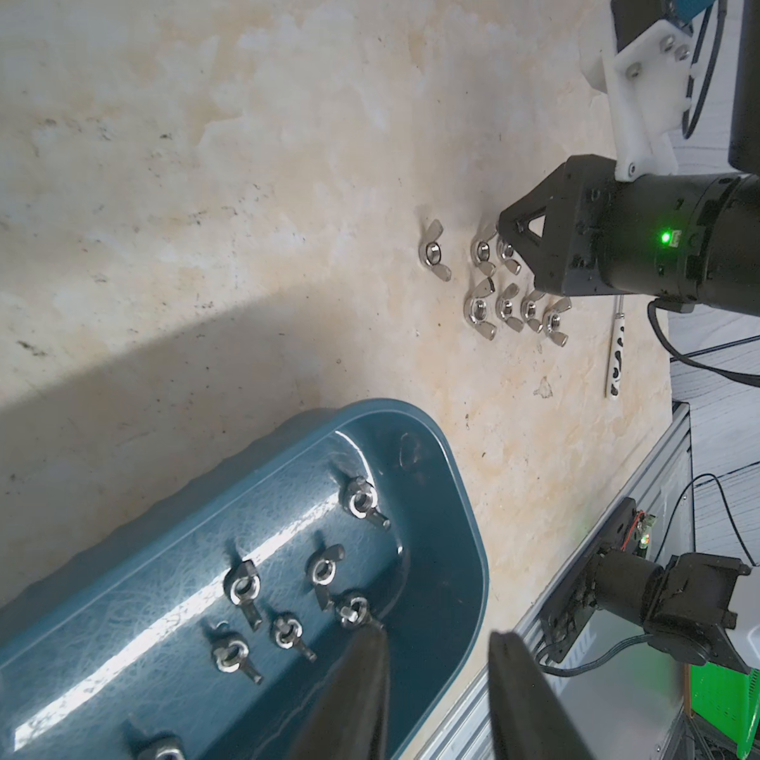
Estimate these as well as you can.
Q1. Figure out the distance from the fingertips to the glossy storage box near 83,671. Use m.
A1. ~0.168 meters

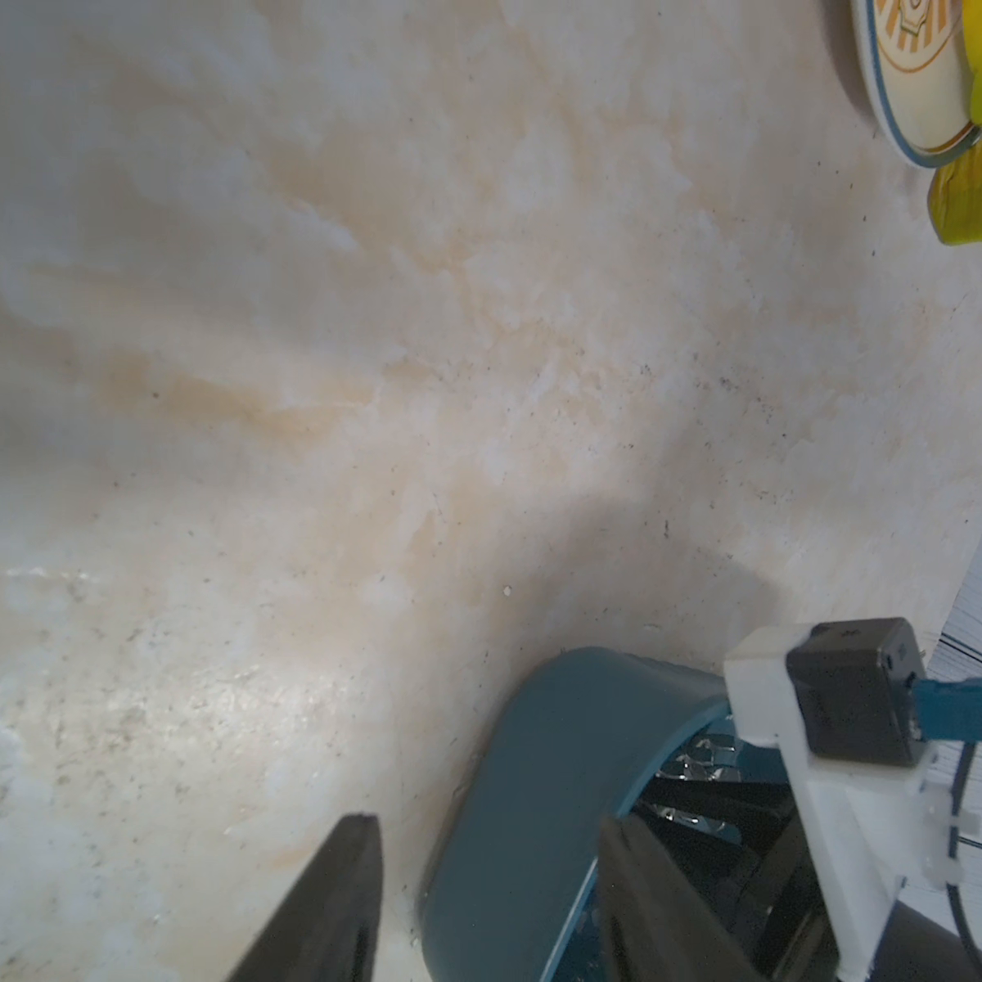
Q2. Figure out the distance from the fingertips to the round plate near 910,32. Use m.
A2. ~0.332 meters

